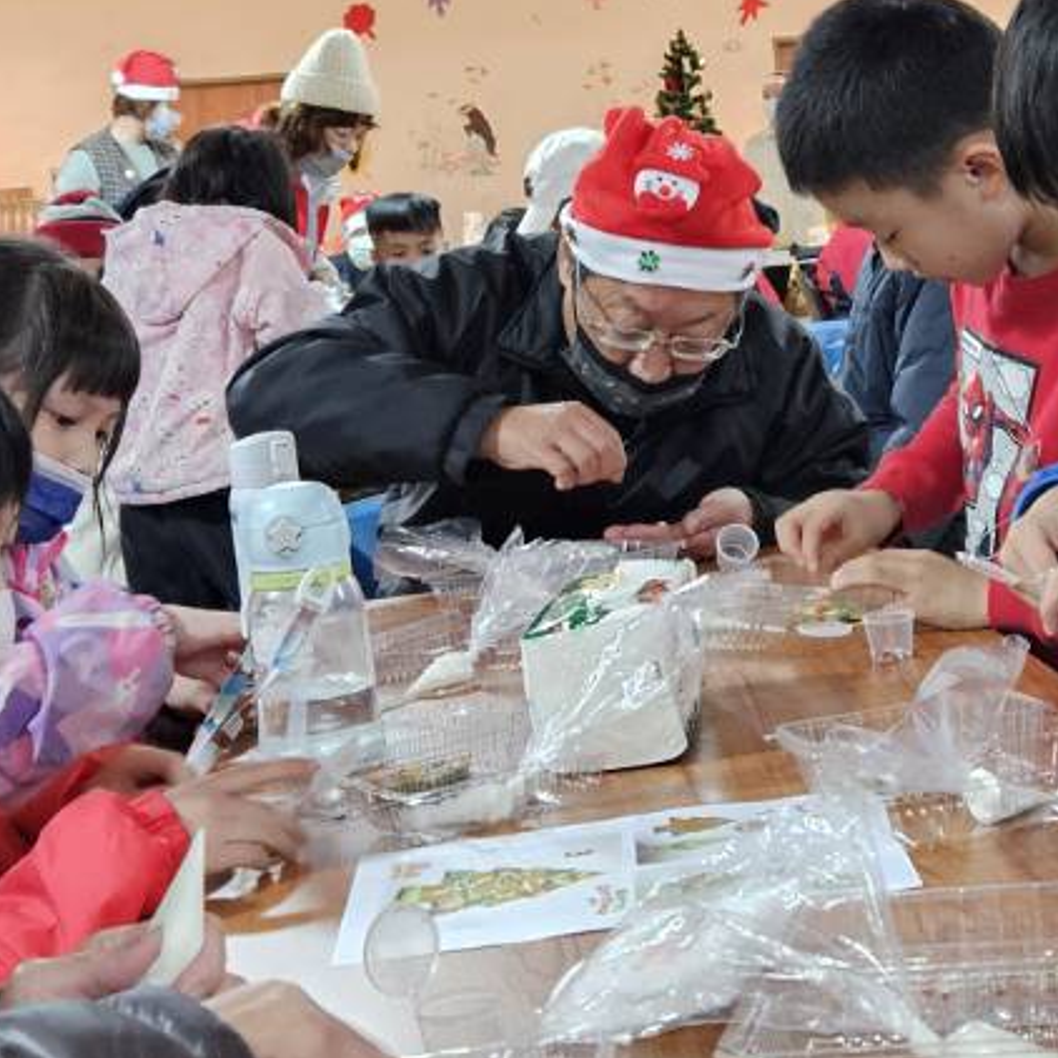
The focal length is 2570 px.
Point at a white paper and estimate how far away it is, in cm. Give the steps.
Pixel: (555, 873)
Edge pixels: (249, 938), (893, 843)
Size in pixels = sqrt((893 - 249)**2 + (938 - 843)**2) = 651 px
True size ~ 33.8 cm
Depth = focal length * true size / size in pixels = 2570 * 33.8 / 651 = 133.4 cm
